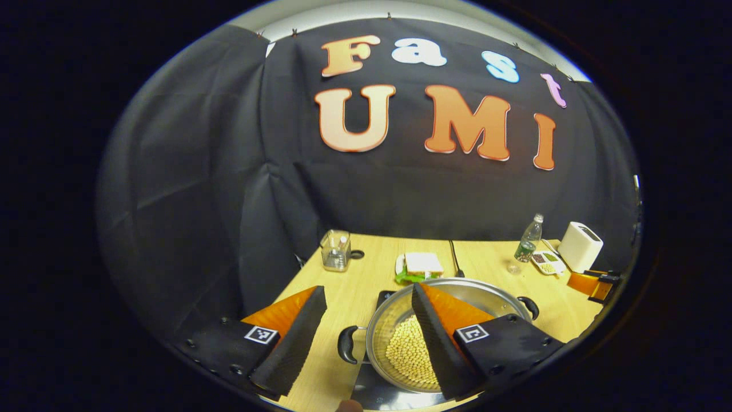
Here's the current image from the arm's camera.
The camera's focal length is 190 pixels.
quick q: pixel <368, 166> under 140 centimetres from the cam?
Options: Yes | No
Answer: Yes
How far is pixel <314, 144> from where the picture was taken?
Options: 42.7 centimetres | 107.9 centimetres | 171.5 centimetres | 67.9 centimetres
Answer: 67.9 centimetres
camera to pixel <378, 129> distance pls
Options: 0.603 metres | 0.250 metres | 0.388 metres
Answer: 0.603 metres
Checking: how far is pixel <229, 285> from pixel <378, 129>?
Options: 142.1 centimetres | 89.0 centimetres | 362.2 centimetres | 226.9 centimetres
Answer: 89.0 centimetres
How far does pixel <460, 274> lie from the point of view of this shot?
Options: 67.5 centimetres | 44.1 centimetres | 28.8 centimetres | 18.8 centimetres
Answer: 44.1 centimetres
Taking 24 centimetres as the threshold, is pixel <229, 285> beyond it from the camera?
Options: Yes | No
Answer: Yes
